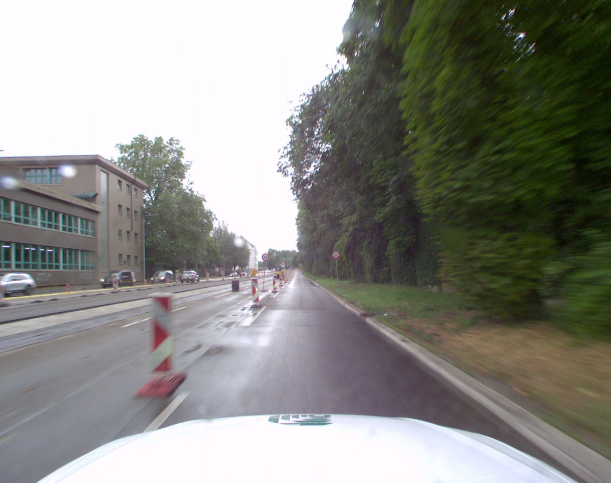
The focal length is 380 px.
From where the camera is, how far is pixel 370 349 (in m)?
7.09

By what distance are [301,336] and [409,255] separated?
1612 cm

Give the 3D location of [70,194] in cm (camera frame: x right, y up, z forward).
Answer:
(-3031, 595, 4906)

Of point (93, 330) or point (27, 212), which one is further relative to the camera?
point (27, 212)

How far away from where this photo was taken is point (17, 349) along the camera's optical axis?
6.93 m

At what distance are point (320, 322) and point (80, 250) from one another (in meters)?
44.6

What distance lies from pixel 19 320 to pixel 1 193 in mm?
29347

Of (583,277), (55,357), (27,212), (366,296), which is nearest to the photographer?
(583,277)

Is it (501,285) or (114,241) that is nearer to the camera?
(501,285)

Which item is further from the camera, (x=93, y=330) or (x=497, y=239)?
(x=93, y=330)

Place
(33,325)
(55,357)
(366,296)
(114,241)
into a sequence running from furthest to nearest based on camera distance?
(114,241)
(366,296)
(33,325)
(55,357)

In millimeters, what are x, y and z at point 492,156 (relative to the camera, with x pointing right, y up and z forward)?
(3169, 1404, 6742)

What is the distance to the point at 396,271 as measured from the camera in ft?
79.9

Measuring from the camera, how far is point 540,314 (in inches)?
288

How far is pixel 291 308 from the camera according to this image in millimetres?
15725

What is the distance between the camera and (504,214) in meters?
7.50

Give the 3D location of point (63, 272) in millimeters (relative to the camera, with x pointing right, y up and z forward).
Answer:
(-27122, -3499, 41886)

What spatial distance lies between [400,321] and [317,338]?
2388 millimetres

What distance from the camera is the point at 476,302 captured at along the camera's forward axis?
7.47 m

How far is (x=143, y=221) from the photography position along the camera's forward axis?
65168mm

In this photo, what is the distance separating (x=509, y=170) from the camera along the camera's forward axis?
707 centimetres

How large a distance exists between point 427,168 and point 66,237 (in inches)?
1800

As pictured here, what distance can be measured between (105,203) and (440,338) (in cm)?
5484
